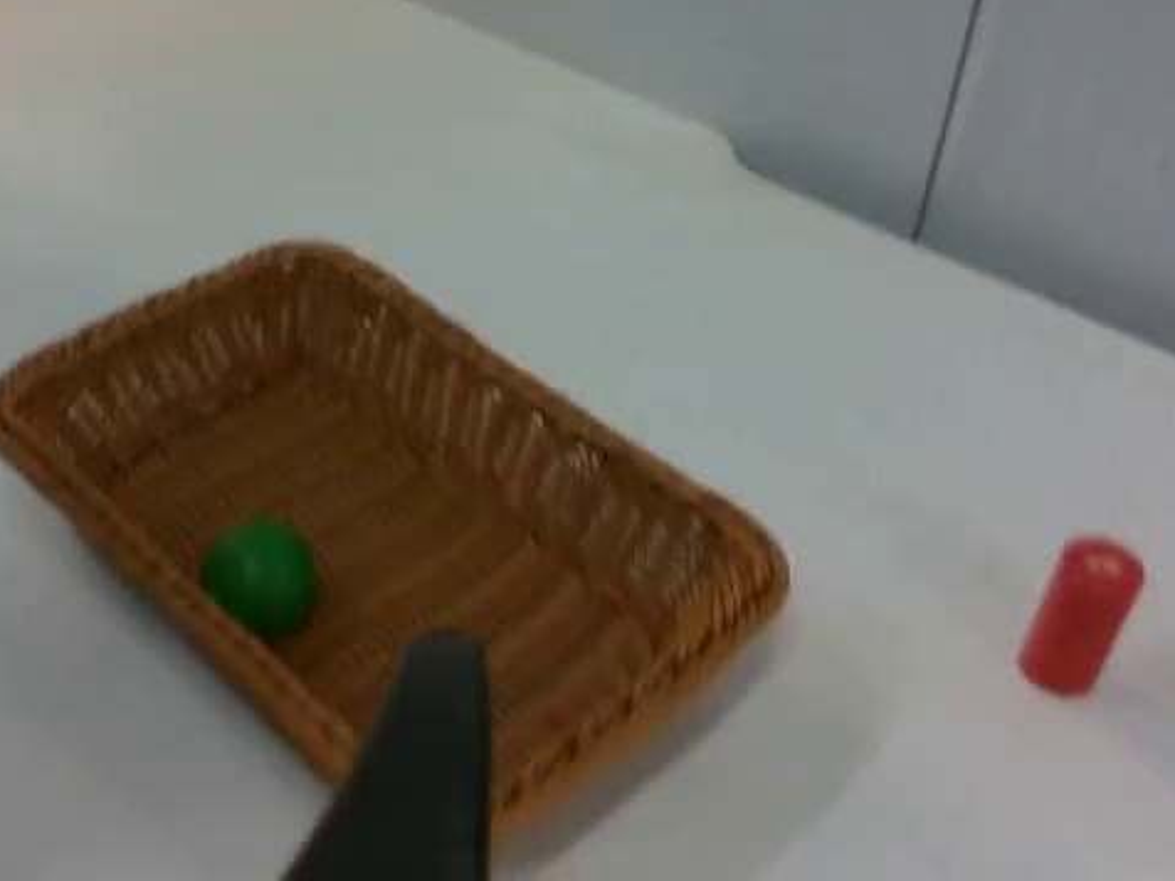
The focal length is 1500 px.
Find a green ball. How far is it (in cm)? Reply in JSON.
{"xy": [255, 571], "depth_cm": 55.8}
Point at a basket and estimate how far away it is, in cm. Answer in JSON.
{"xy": [290, 386], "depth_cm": 70.4}
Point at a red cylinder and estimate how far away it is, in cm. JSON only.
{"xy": [1094, 586], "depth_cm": 54.2}
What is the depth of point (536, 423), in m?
0.618
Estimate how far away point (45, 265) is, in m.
0.797
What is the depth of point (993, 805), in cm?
53.5
